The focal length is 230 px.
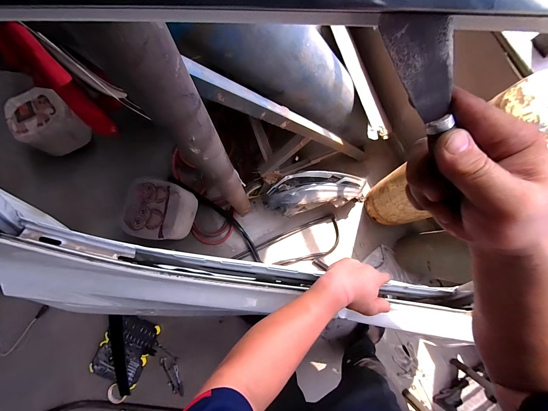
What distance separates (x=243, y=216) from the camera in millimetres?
1334

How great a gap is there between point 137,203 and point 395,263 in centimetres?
137.0

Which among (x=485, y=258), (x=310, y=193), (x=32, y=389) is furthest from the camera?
(x=32, y=389)

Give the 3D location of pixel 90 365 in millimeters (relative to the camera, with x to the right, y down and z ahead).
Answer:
(-915, 800, 1150)

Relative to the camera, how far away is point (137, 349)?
119.0cm

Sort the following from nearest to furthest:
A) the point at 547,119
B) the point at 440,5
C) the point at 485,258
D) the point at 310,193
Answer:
the point at 440,5
the point at 485,258
the point at 547,119
the point at 310,193

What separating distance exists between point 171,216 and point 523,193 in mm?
1144

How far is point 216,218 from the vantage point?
1327mm

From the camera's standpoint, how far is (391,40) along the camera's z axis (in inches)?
5.56

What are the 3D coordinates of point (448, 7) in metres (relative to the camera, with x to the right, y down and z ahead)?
(0.097, -0.110, 0.128)

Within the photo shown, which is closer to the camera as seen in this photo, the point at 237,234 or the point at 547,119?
the point at 547,119

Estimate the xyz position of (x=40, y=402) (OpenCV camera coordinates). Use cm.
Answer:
(-129.0, 108.8, 127.3)

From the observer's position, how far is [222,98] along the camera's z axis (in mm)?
496

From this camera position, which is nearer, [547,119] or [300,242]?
[547,119]

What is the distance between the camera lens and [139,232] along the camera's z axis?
42.21 inches

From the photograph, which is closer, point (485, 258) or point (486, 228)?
point (486, 228)

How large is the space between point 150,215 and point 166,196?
0.12 meters

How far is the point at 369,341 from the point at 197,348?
866 mm

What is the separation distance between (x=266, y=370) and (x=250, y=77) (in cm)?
60.4

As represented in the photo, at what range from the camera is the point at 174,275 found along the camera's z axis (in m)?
0.45

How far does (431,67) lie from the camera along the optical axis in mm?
149

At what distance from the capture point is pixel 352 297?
1.314 feet

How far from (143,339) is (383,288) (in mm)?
1281
